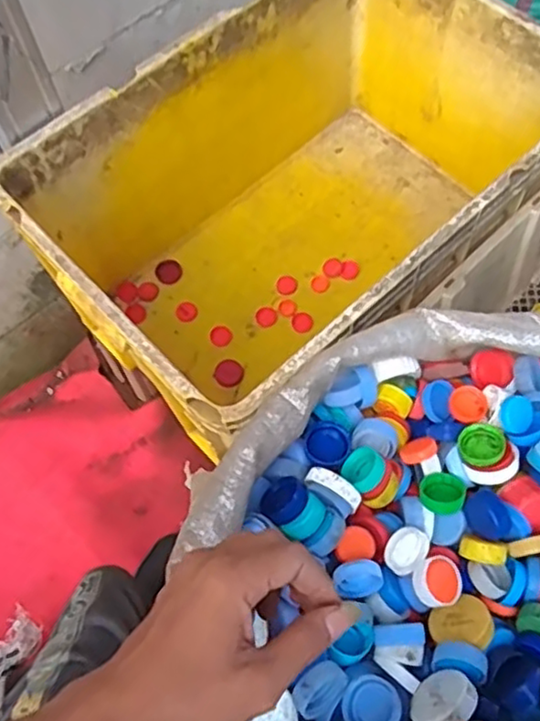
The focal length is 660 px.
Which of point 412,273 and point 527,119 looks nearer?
point 412,273

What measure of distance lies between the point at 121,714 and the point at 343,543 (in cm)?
17.5

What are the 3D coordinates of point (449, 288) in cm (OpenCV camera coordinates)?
(20.5, -8.2, 74.5)

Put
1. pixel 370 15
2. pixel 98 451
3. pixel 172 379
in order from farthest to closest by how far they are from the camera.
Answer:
1. pixel 98 451
2. pixel 370 15
3. pixel 172 379

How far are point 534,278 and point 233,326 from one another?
1.443 feet

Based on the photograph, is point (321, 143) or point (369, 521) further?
point (321, 143)

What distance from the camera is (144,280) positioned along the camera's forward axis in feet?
3.424

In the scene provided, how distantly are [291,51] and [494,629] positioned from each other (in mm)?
805

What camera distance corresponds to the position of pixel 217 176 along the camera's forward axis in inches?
40.36

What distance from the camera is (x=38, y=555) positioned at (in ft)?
4.393

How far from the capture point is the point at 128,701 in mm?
293

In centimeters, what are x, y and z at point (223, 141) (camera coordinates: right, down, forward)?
(-6.7, -31.9, 97.5)

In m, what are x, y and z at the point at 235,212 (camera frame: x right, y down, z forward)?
(-0.055, -0.239, 1.078)

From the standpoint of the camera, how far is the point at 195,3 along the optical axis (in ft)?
3.601

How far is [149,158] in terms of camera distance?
901mm

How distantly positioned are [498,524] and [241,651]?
0.650ft

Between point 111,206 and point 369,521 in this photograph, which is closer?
point 369,521

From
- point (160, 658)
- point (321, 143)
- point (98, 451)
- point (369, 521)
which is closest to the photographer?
point (160, 658)

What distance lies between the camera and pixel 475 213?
68.1 cm

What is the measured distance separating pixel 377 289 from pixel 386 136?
57.1 cm

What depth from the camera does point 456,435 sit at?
1.514 feet

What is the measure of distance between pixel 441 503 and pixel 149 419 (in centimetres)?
102.5

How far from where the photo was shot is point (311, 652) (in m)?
0.314
